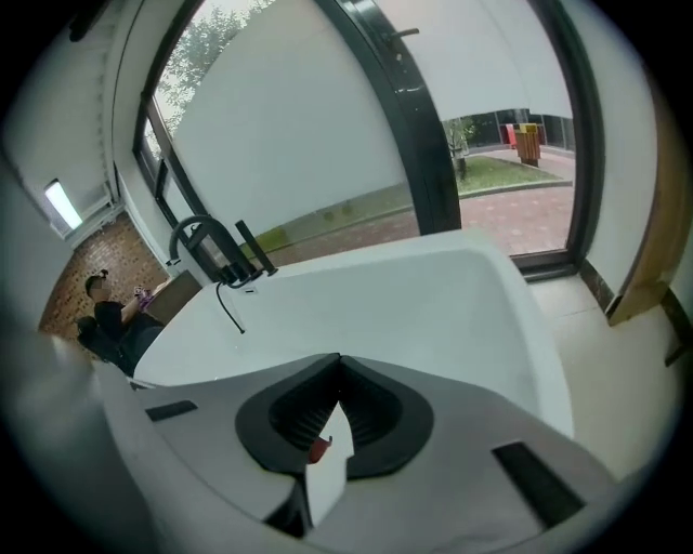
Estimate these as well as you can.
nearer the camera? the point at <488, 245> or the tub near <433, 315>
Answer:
point at <488, 245>
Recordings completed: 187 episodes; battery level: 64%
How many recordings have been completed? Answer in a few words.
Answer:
187 episodes
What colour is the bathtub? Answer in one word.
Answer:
White
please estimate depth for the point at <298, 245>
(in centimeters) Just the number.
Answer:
105.0
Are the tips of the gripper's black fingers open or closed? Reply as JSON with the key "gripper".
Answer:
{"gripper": "closed"}
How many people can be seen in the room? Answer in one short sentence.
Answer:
There is one person in the room.
